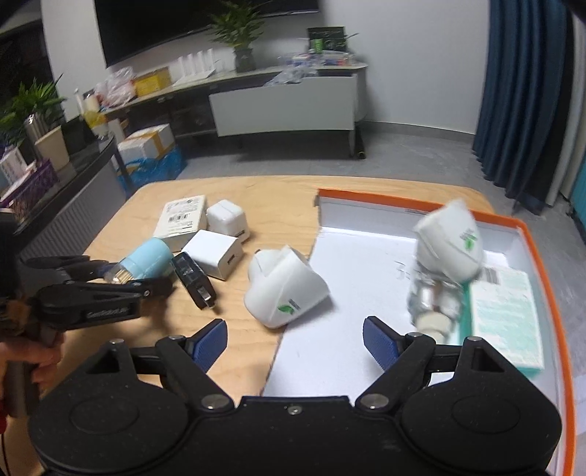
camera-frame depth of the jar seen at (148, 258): 235 millimetres
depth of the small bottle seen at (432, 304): 194 millimetres
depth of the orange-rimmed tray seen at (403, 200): 249 millimetres
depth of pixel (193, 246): 261 millimetres
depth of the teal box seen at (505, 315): 164 millimetres
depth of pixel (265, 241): 298 millimetres
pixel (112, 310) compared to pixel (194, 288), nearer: pixel (112, 310)
